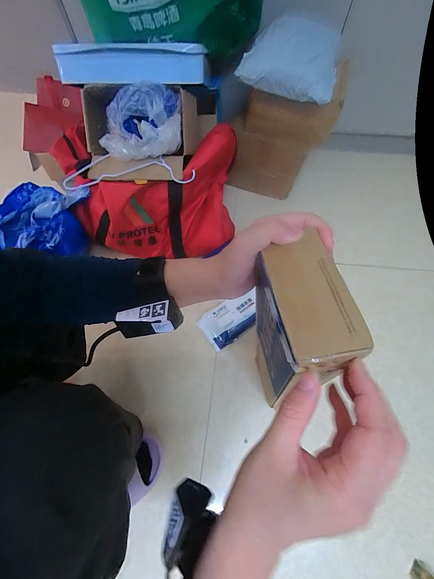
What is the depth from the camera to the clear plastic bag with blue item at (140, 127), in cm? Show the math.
Edge pixels: (99, 140), (181, 139)
True span parallel to the image plane ~ 18.2 cm
Span in pixels = sqrt((181 - 99)**2 + (140 - 139)**2) = 82 px
Focal length ~ 230 px
Distance = focal length * true span / span in pixels = 230 * 18.2 / 82 = 51.0 cm
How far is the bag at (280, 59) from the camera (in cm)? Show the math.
Edge pixels: (243, 54), (336, 78)
True span parallel to the image plane ~ 20.3 cm
Span in pixels = sqrt((336 - 243)**2 + (78 - 54)**2) = 96 px
Distance = focal length * true span / span in pixels = 230 * 20.3 / 96 = 48.6 cm
